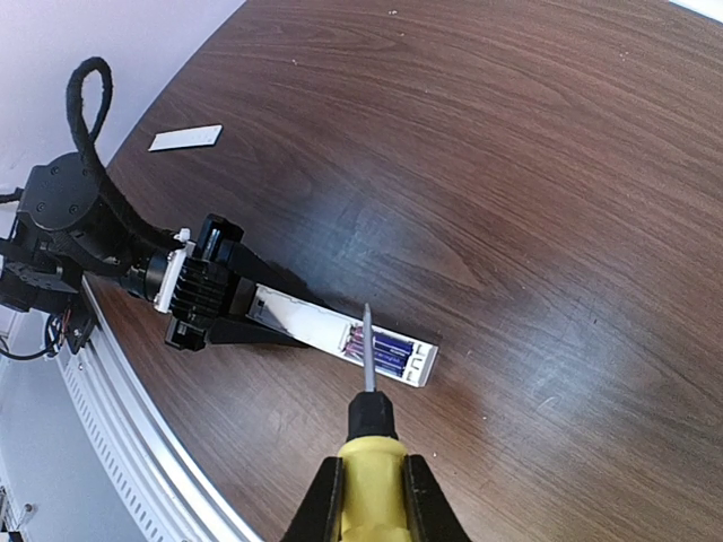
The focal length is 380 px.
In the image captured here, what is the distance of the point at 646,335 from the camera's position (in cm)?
21.1

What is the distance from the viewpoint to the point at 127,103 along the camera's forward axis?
536 millimetres

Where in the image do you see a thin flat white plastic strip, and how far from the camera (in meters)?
(186, 138), 0.460 meters

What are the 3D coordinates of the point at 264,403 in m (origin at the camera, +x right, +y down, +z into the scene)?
(-0.084, 0.111, 0.295)

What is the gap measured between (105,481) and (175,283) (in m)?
0.312

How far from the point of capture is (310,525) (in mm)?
60

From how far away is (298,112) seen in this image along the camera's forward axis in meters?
0.394

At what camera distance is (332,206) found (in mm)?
334

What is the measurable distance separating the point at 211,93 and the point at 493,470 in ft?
1.829

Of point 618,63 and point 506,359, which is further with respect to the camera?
point 618,63

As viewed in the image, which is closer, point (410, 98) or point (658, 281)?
point (658, 281)

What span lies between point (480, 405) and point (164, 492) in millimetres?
313

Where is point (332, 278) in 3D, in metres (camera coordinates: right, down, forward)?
(-0.028, 0.008, 0.311)

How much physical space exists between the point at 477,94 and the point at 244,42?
395 mm

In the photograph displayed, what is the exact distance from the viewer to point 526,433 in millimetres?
222

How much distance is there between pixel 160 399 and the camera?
1.106 feet

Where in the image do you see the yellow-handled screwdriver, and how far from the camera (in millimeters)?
(371, 435), 92 millimeters

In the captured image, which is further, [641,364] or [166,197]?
[166,197]

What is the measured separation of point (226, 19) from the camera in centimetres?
57.0
